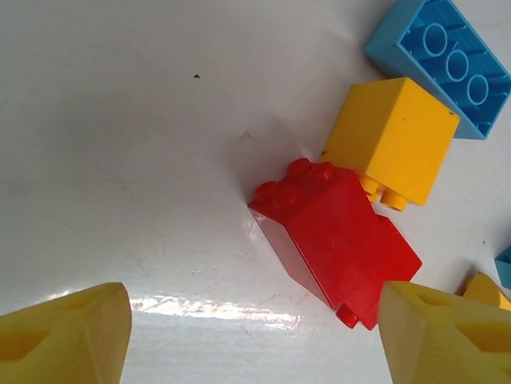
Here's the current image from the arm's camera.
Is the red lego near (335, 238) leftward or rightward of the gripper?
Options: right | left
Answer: right
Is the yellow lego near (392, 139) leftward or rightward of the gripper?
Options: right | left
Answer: right
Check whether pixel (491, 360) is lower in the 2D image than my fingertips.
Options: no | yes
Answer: yes
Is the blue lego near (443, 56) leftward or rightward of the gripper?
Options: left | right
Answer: right
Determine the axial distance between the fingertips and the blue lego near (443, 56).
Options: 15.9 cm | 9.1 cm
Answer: 9.1 cm
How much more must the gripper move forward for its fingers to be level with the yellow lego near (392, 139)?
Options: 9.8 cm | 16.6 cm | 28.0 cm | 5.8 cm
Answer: 5.8 cm
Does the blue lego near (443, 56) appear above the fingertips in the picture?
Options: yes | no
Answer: yes
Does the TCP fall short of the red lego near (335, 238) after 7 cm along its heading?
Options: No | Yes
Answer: No
